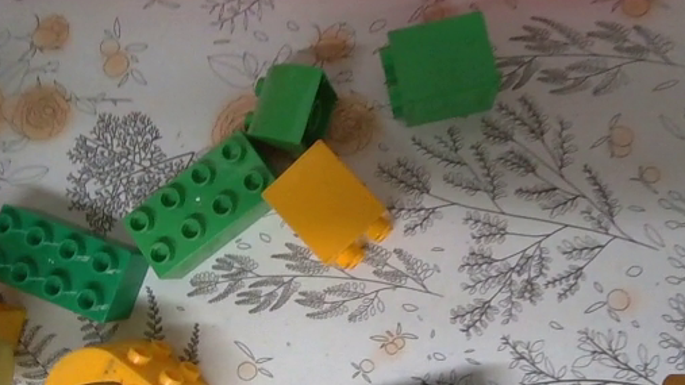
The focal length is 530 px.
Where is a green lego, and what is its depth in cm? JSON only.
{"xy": [56, 261], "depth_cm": 22.1}
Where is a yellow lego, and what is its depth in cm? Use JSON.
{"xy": [320, 199], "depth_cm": 20.2}
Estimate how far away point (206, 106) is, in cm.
24.4
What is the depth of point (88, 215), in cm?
24.3
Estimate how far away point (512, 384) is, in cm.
21.8
